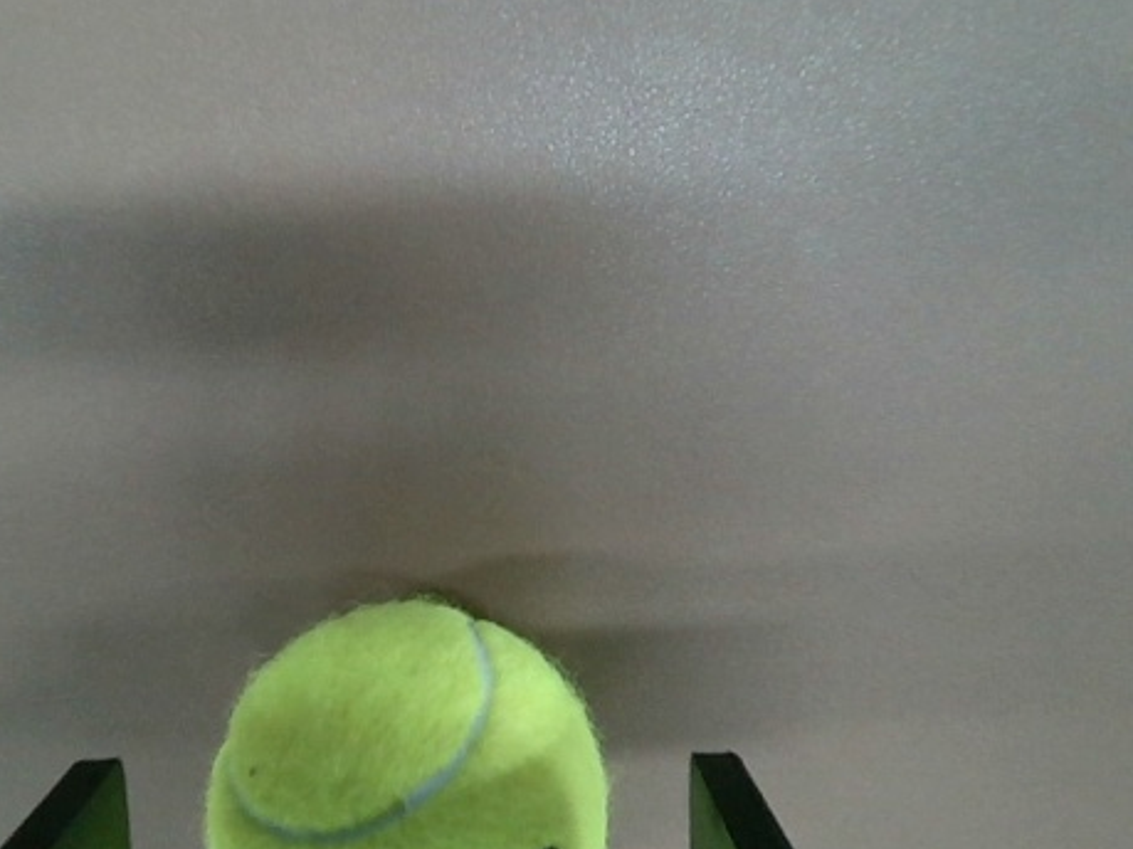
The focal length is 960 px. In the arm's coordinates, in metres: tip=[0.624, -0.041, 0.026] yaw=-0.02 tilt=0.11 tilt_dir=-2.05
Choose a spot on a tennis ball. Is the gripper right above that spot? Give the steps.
Tennis ball: at (408, 803)
Going straight down, the gripper lands at: (409, 773)
Gap right in the picture ≈ 0.002 m
Gap up in the picture ≈ 0.008 m, ignoring height (the point only appears below the landing spot because of the viewpoint)
Picture right, in the arm's axes = (cos(yaw), sin(yaw)) = (cos(-0.02), sin(-0.02)) = (1.000, -0.020)
Picture up, in the arm's axes = (-sin(yaw), cos(yaw)) = (0.020, 1.000)
Move = gap right × picture right + gap up × picture up = 0.002 × (1.000, -0.020) + 0.008 × (0.020, 1.000) = (0.002, 0.008) m
New position = tip + move = (0.624, -0.041) + (0.002, 0.008) = (0.626, -0.033) m
Length of the move = √(0.002² + 0.008²) = 0.008 m
Lined up (within 0.02 m)? 0.008 < 0.02, so yes
